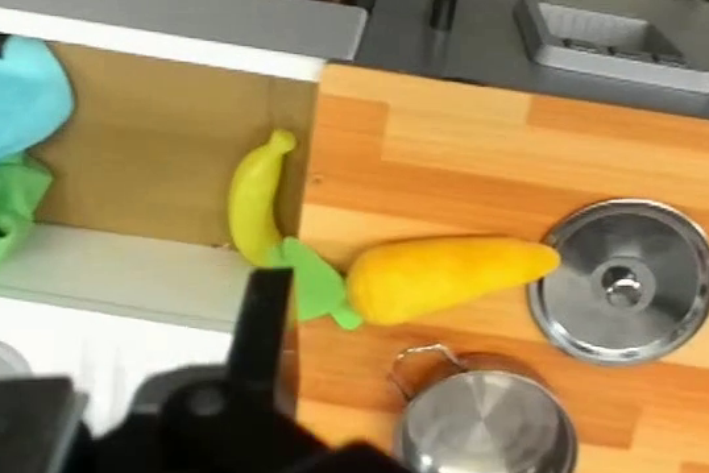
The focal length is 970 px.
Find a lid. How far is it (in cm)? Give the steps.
Pixel: (623, 282)
Edges: (595, 361), (656, 203)
Apparent size = √((656 - 595)² + (361 - 203)²) = 169 px
Physical size ≈ 9.4 cm
Distance from the camera = focal length × physical size / apparent size = 970 × 9.4 / 169 = 54.0 cm
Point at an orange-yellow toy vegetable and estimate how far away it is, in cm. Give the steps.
Pixel: (440, 274)
Edges: (346, 293), (550, 248)
Apparent size = √((550 - 346)² + (293 - 248)²) = 209 px
Physical size ≈ 10.6 cm
Distance from the camera = focal length × physical size / apparent size = 970 × 10.6 / 209 = 49.2 cm
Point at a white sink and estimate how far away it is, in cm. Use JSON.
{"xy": [16, 20], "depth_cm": 53.6}
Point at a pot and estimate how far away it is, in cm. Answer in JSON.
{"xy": [485, 435], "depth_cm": 53.5}
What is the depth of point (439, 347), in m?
0.531
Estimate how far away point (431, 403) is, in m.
0.526
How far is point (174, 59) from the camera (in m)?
0.519
